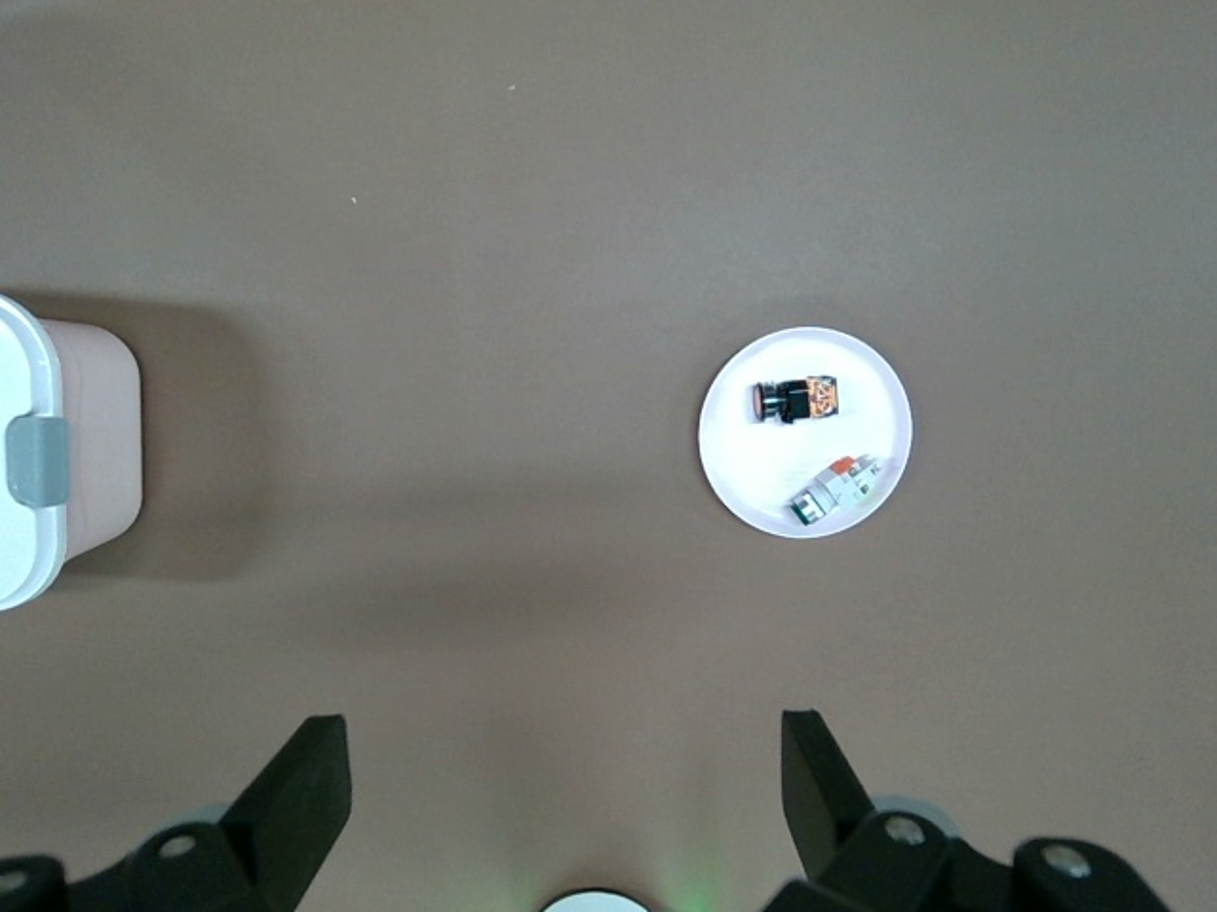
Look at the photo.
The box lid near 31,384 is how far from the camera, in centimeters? 51.2 cm
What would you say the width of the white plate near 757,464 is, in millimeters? 186 mm
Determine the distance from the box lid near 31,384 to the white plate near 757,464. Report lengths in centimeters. 56.0 cm
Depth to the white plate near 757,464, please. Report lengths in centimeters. 65.6 cm
